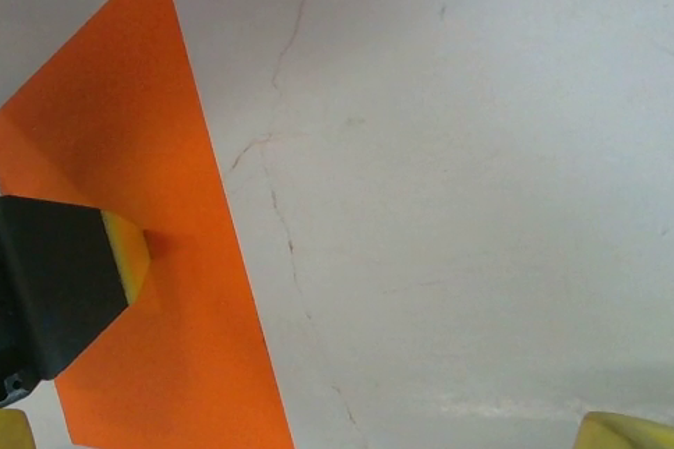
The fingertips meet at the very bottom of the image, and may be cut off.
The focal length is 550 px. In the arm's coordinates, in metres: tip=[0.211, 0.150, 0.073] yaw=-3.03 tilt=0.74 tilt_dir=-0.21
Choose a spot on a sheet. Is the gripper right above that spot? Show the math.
Sheet: at (153, 326)
Going straight down, the gripper lands at: (464, 327)
Offset right in the image ≈ -0.140 m
Offset up in the image ≈ -0.040 m
Image right, in the arm's axes = (cos(yaw), sin(yaw)) = (cos(-3.03), sin(-3.03)) = (-0.994, -0.111)
Image up, in the arm's axes = (-sin(yaw), cos(yaw)) = (0.111, -0.994)
Move = offset right * image right + offset up * image up = -0.140 * (-0.994, -0.111) + (-0.040) * (0.111, -0.994) = (0.135, 0.055) m
New position = tip + move = (0.211, 0.150) + (0.135, 0.055) = (0.346, 0.205) m
Length of the move = sqrt(0.135^2 + 0.055^2) = 0.146 m
Lined up (within 0.02 m)? 0.146 >= 0.02, so no
